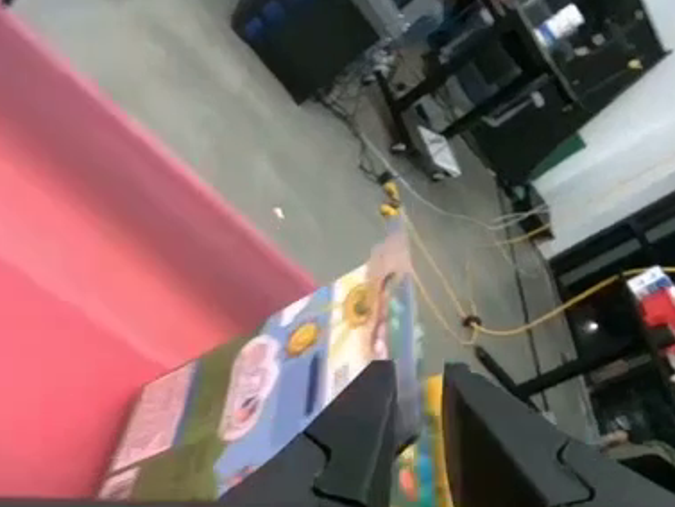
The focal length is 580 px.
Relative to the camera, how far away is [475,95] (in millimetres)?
3734

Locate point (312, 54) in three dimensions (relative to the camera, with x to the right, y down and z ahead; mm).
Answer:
(-103, -840, 2509)

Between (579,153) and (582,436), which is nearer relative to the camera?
(582,436)

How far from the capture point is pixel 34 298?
189 mm

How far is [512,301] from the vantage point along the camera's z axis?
372.3 centimetres

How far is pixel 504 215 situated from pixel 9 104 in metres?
4.63

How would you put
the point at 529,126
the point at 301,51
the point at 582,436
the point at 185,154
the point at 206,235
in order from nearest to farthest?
the point at 206,235, the point at 185,154, the point at 301,51, the point at 582,436, the point at 529,126

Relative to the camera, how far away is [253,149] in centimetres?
211.2

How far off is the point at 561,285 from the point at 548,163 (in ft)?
3.44

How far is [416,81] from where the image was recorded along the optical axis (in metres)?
3.71

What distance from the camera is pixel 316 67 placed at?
254.3cm

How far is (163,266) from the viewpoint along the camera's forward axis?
23.4cm

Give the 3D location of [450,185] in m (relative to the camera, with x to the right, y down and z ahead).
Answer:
(0.755, -0.450, 3.863)

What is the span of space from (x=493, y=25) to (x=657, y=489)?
140.32 inches

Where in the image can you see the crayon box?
(303,378)

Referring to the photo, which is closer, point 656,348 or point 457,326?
point 656,348

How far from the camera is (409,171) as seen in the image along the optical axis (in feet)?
10.91

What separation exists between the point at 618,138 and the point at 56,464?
5.09 meters
